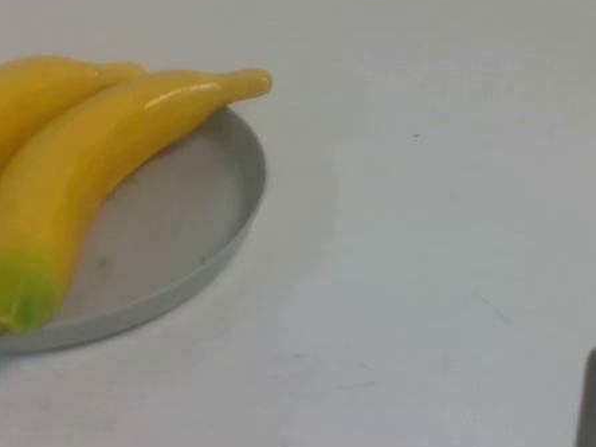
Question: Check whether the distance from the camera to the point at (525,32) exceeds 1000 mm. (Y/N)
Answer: N.

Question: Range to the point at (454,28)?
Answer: 510 mm.

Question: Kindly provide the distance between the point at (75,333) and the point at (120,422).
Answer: 38 mm.

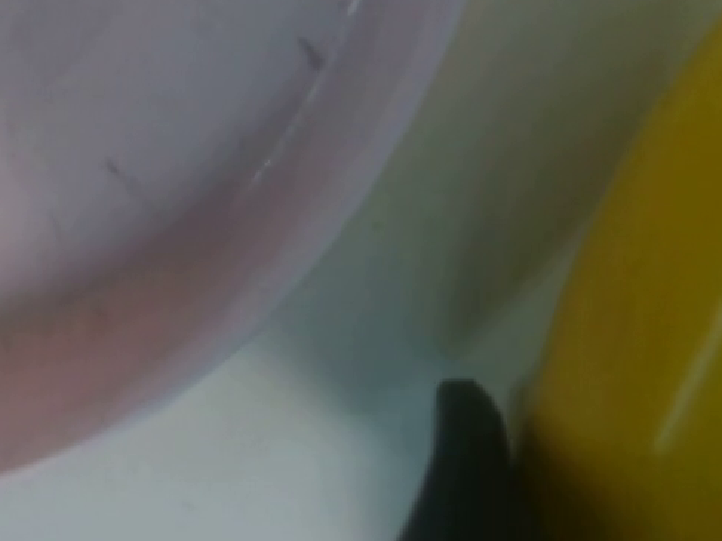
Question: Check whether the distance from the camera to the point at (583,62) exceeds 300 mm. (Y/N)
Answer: N.

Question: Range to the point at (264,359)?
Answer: 127 mm.

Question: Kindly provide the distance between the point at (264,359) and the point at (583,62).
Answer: 59 mm.

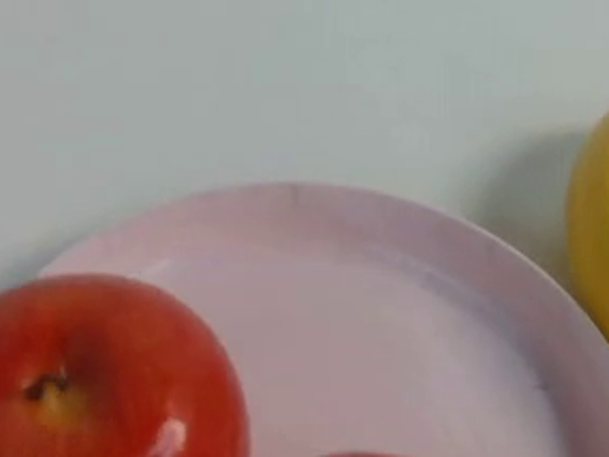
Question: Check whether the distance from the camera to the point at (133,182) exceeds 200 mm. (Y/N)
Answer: Y.

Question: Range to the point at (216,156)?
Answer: 421 mm.

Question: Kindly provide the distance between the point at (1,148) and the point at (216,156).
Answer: 68 mm.

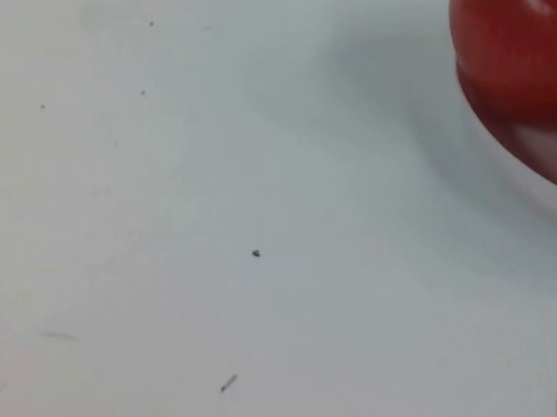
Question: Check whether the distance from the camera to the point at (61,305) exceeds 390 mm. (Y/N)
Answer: N.

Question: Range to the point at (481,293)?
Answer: 275 mm.

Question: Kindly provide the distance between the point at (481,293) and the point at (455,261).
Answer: 15 mm.

